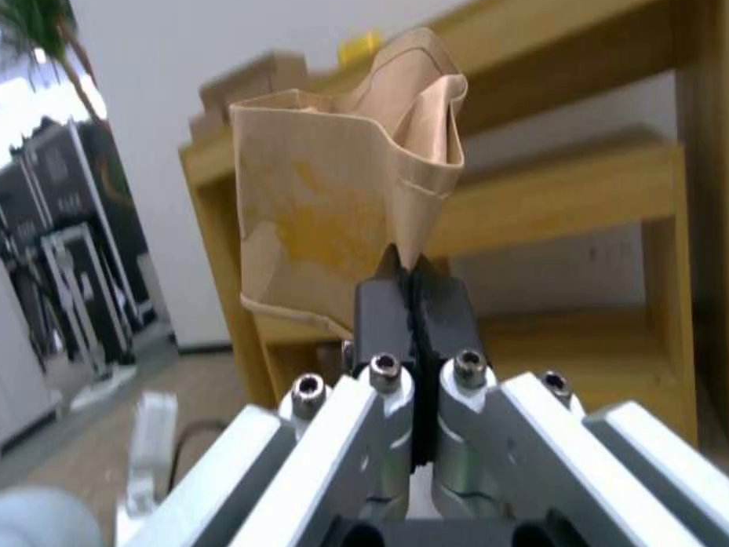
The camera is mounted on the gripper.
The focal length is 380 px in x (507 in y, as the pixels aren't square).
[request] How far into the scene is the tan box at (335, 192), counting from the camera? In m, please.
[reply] 0.15
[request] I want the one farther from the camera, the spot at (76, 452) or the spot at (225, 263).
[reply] spot at (76, 452)
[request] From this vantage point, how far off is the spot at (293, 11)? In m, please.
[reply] 1.54
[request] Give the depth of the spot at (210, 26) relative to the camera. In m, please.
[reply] 1.75
